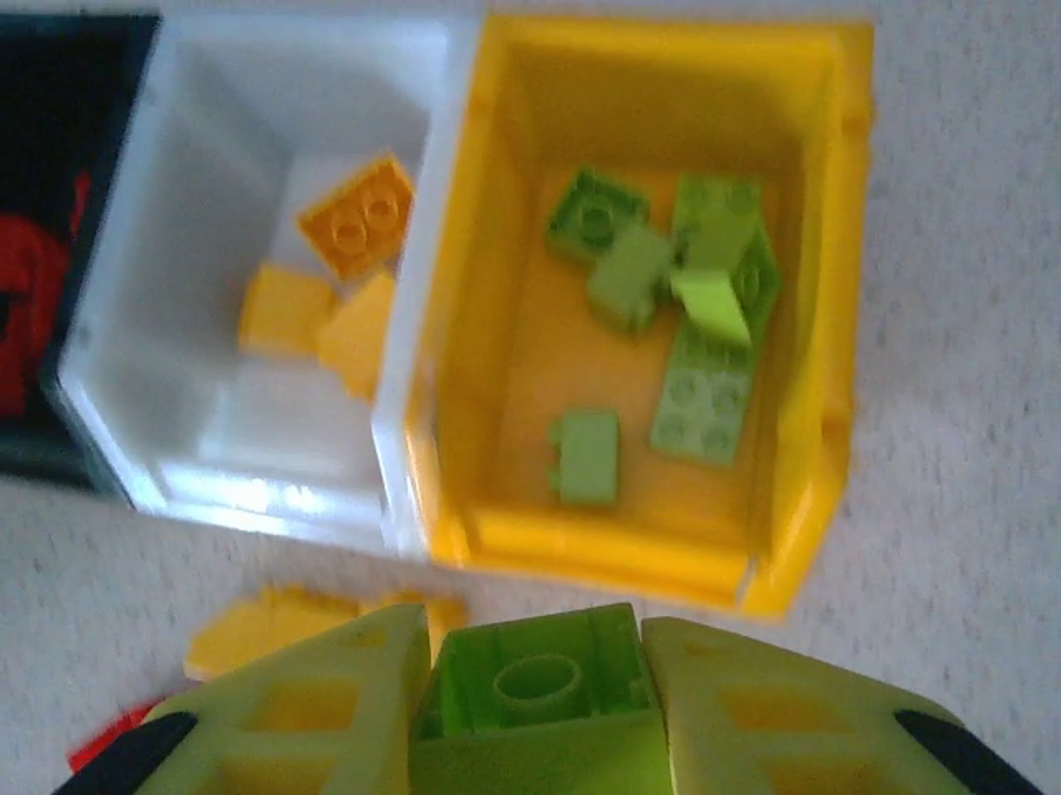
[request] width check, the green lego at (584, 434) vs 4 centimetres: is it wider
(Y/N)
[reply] N.
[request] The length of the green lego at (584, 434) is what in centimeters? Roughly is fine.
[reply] 3
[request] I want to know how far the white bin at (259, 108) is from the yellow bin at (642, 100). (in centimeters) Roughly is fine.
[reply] 16
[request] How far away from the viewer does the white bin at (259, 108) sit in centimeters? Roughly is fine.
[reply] 27
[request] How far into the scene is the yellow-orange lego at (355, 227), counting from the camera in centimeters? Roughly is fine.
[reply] 26
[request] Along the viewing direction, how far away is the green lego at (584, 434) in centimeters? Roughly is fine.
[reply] 22
